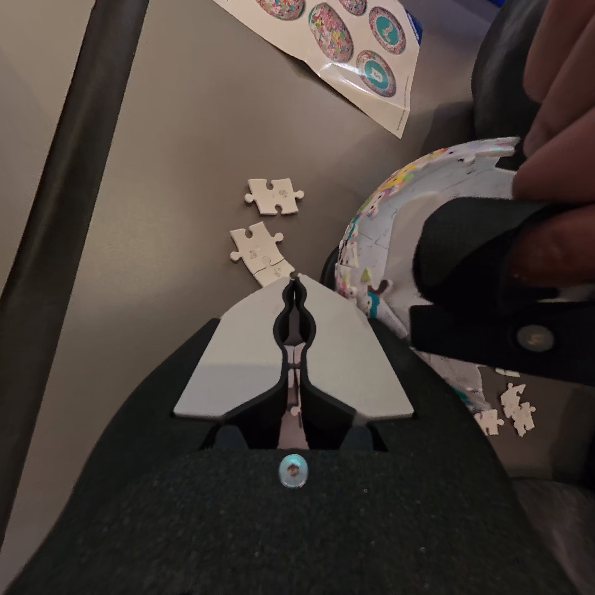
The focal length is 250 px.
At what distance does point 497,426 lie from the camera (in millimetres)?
247

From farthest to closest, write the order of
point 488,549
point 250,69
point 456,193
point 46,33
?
point 250,69 > point 46,33 > point 456,193 > point 488,549

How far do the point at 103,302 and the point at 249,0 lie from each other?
0.23 meters

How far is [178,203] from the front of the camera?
0.487 feet

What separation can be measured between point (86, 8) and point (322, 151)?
0.15m

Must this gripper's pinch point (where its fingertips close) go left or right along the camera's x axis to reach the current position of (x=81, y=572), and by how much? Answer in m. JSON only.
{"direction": "left", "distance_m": 0.031}

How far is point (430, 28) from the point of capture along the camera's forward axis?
0.27 meters

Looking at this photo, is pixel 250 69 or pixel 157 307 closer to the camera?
pixel 157 307

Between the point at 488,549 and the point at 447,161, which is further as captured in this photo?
the point at 447,161

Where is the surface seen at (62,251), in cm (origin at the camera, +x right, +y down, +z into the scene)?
(-11.7, -2.3, 12.4)

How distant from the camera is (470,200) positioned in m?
0.06

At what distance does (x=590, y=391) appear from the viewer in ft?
1.08

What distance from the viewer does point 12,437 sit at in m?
0.11

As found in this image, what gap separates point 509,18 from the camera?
0.619 feet

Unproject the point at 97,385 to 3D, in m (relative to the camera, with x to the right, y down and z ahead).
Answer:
(-0.099, 0.044, 0.124)

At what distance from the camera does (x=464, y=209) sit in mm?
60

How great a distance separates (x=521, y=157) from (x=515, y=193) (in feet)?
0.11

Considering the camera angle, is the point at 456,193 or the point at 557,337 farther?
the point at 456,193

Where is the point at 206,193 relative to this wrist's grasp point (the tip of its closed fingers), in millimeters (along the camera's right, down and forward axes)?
(-56, -55, 12)

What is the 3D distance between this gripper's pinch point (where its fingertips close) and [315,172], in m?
0.10

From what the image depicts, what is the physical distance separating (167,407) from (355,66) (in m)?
0.29

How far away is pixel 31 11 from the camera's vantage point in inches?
5.06

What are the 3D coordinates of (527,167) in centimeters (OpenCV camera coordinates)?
(5.8, -3.3, 6.3)

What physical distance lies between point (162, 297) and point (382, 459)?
5.23 inches

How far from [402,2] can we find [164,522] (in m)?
0.42

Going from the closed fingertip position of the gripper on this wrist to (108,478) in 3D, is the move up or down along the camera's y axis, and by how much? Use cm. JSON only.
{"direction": "down", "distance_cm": 4.7}

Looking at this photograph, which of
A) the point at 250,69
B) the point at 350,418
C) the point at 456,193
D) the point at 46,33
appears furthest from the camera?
the point at 250,69
